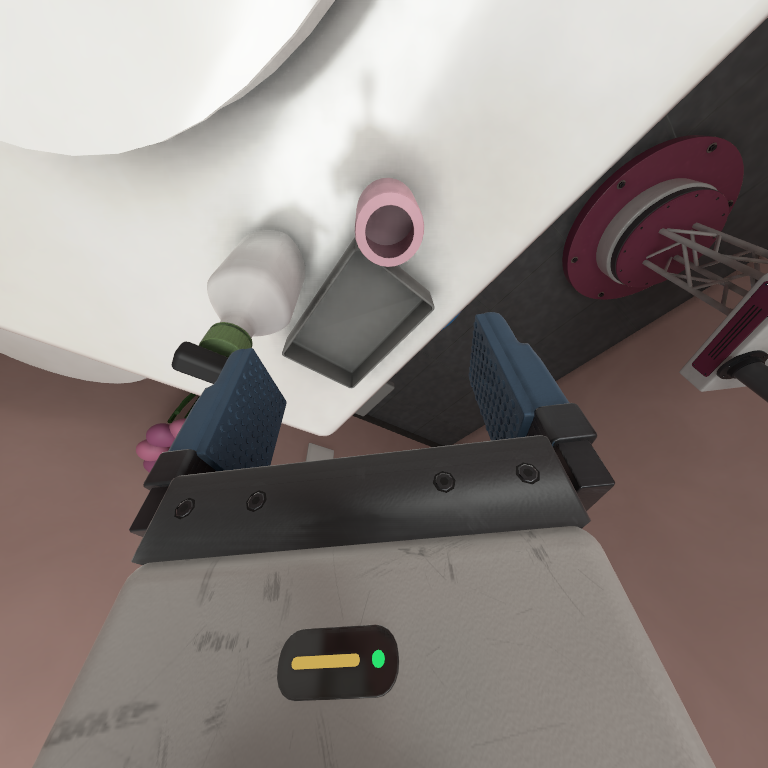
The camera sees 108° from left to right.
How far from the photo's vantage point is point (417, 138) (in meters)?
0.236

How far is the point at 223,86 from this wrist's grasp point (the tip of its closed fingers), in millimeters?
165

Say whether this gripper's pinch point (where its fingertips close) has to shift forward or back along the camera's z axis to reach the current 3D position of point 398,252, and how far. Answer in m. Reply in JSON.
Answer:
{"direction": "forward", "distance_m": 0.143}

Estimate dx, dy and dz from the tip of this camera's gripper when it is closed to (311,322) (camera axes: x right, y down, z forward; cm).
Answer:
(-8.6, -7.0, 22.7)

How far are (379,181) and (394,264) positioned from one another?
70 mm

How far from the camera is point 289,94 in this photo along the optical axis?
21.4 centimetres

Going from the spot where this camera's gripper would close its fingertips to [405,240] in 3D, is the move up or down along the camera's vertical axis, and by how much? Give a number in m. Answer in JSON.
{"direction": "up", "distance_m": 0.136}

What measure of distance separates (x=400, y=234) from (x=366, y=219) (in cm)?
6.8

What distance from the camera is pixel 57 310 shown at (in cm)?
33.5

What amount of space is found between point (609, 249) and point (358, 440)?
146.7 centimetres

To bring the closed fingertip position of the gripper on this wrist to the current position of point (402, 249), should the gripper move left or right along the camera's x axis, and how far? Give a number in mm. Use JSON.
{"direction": "right", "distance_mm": 25}

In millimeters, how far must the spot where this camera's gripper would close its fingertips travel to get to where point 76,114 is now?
208

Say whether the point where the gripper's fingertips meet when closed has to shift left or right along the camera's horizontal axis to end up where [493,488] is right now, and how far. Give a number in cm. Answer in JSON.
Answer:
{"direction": "right", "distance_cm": 3.0}

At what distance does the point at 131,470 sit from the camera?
97.1 cm

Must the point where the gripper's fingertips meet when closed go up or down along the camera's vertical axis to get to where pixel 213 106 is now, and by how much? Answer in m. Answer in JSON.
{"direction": "up", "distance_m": 0.140}

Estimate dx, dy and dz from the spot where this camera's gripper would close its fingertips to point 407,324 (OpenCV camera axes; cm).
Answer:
(3.7, -6.5, 21.7)

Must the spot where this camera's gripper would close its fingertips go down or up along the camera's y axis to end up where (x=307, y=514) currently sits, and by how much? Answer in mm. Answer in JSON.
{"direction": "down", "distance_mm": 38}

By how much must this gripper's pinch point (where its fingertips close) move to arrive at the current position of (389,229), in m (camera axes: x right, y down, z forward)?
(0.013, -0.148, 0.152)

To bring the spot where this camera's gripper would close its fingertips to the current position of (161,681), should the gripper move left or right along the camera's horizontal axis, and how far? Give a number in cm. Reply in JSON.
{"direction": "left", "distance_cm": 2.9}

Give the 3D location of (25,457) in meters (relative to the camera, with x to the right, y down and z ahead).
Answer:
(-1.083, 0.222, 0.839)
